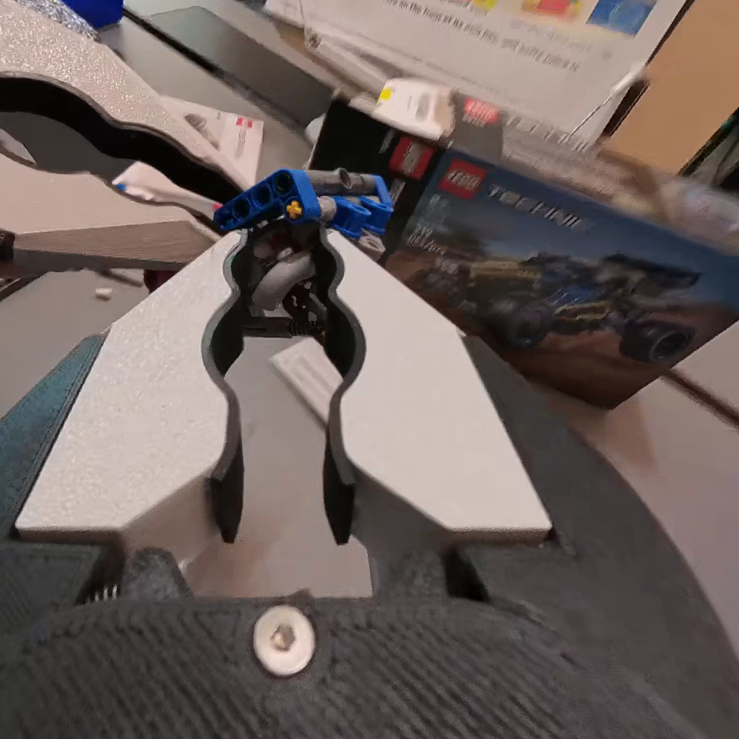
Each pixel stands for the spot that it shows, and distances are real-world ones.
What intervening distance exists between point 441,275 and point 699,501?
0.739 feet

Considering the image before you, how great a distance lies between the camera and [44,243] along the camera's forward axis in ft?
0.360

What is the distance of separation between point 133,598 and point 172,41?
0.628 m

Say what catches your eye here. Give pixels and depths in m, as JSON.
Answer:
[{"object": "dark toy-set box", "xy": [555, 264], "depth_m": 0.316}]

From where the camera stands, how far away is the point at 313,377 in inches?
13.00

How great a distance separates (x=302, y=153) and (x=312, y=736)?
48.2 cm

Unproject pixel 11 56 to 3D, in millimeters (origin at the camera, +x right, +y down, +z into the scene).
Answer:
(-91, -79, 107)

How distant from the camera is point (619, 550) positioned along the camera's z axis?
7.2cm

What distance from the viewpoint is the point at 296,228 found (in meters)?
0.137

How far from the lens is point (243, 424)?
0.298 metres

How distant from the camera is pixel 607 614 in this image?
66 millimetres

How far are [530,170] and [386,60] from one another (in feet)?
0.580

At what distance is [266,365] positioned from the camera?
1.067 feet

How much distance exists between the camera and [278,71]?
534 millimetres

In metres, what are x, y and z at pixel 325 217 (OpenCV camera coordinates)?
(-0.013, -0.044, 0.142)
